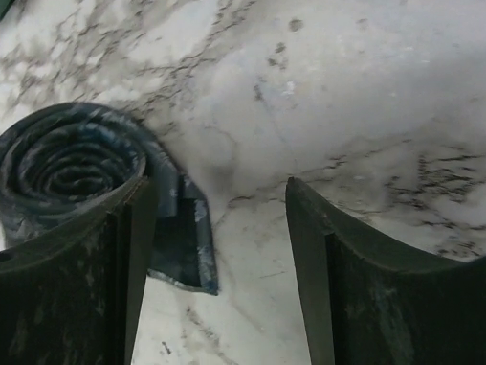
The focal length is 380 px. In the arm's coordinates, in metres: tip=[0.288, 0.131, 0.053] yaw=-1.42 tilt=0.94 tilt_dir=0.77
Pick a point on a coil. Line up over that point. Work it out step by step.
Coil: pixel (69, 158)
Going straight down, the gripper lands at: (273, 168)
Error right in the picture ~ -0.111 m
Error up in the picture ~ 0.000 m
Picture right, in the arm's axes = (cos(yaw), sin(yaw)) = (cos(-1.42), sin(-1.42)) = (0.150, -0.989)
Picture up, in the arm's axes = (-sin(yaw), cos(yaw)) = (0.989, 0.150)
Move = error right * picture right + error up * picture up = -0.111 * (0.150, -0.989) + 0.000 * (0.989, 0.150) = (-0.017, 0.110) m
New position = tip + move = (0.288, 0.131) + (-0.017, 0.110) = (0.271, 0.241) m
Length of the move = sqrt((-0.017)**2 + 0.110**2) = 0.111 m
Lined up already (within 0.02 m)? 0.111 >= 0.02, so no
